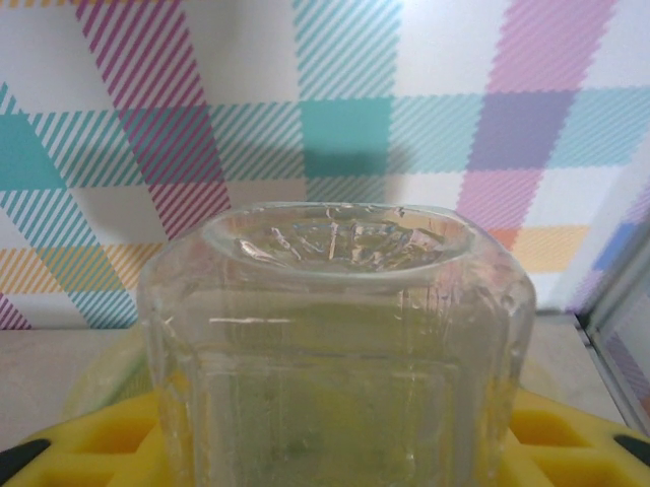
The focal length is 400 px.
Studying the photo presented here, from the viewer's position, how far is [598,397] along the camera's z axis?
0.511 metres

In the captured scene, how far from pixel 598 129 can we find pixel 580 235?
15.7 cm

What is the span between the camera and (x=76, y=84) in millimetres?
358

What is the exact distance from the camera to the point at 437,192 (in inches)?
17.78

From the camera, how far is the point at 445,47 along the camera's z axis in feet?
1.125

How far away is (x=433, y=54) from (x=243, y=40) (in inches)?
6.47

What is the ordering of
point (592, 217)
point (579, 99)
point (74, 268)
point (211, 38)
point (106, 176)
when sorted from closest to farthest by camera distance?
1. point (211, 38)
2. point (579, 99)
3. point (106, 176)
4. point (592, 217)
5. point (74, 268)

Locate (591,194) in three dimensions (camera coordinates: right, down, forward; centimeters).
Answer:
(31.5, -5.9, 45.9)

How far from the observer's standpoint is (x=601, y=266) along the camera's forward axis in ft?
1.798

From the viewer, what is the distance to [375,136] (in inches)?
15.79

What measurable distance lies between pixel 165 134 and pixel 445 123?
278mm

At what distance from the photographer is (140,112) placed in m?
0.378

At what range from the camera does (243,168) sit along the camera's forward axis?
0.424m

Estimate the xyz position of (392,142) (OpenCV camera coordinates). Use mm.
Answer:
(74, -104, 406)

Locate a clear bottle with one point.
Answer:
(335,336)

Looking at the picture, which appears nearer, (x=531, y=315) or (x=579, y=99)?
(x=579, y=99)

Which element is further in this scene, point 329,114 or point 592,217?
point 592,217

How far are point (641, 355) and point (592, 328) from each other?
0.068 meters
